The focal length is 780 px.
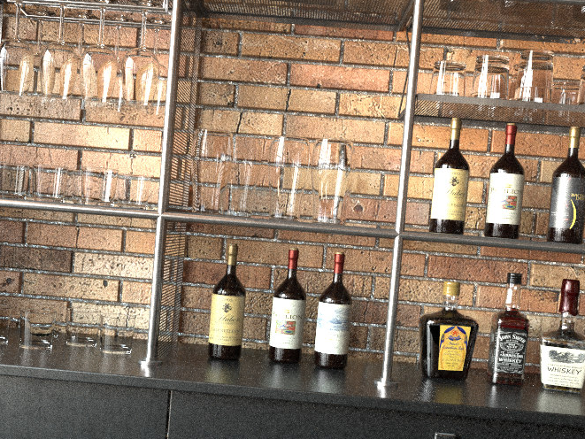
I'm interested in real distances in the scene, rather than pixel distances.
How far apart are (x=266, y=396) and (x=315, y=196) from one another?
1.70ft

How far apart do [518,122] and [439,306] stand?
0.55 metres

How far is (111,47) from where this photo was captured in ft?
7.35

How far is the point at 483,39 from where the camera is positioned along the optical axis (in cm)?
221

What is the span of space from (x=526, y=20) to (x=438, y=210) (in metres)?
0.63

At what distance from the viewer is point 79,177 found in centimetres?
205

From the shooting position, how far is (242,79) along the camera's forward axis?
222 cm

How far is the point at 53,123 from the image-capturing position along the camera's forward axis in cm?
222

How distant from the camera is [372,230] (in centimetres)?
185

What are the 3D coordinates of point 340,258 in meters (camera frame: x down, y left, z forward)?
(0.10, -0.12, 2.01)

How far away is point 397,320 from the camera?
7.25 ft

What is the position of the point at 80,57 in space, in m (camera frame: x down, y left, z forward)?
(-0.43, 0.56, 2.08)

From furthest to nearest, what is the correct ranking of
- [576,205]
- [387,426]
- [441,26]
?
[441,26] > [576,205] > [387,426]

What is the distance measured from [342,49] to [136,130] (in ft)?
2.04

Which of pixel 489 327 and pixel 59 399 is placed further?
pixel 489 327

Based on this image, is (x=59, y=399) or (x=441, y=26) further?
(x=441, y=26)

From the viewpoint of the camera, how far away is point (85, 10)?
2.23 meters

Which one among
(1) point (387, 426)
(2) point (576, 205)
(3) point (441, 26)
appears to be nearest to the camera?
(1) point (387, 426)

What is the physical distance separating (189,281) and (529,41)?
116cm

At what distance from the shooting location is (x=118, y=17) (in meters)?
2.07

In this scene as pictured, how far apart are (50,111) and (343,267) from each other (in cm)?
94

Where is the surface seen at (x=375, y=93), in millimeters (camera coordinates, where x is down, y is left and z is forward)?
(-353, -233, 2233)

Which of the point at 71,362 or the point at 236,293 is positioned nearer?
the point at 71,362
